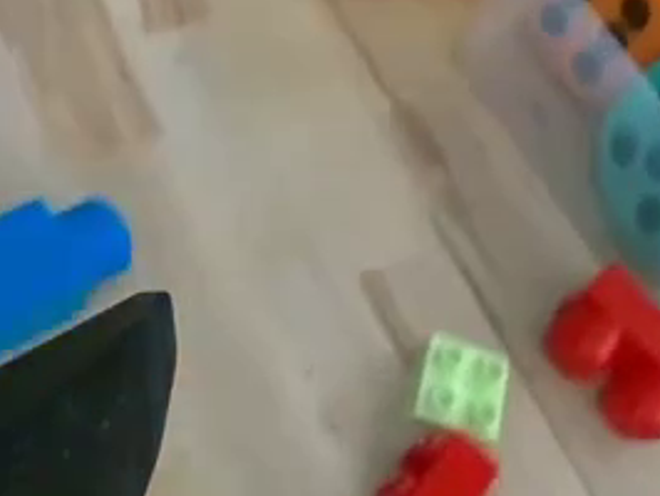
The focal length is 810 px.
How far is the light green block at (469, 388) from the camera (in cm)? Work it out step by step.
True span ≈ 3.2 cm
Endpoints: (419, 372), (504, 399)
Apparent span = √((504 - 419)² + (399 - 372)²) = 89 px
Distance from the camera = focal length × true span / apparent span = 810 × 3.2 / 89 = 29.1 cm
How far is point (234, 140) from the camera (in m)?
0.325
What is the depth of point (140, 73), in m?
0.326
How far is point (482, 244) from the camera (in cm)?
34.2
